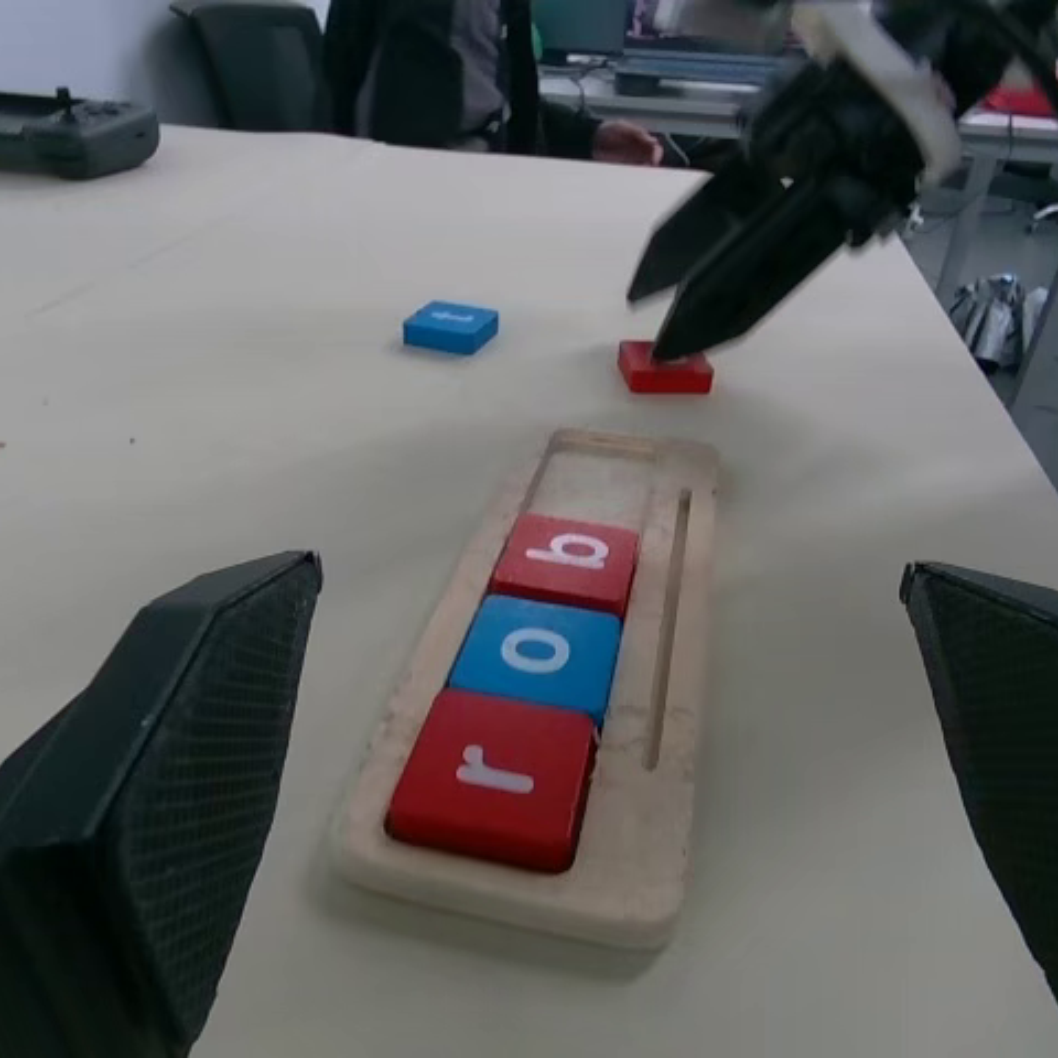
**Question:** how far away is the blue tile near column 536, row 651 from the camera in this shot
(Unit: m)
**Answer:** 0.188

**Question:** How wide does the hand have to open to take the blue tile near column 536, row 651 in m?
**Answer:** 0.033

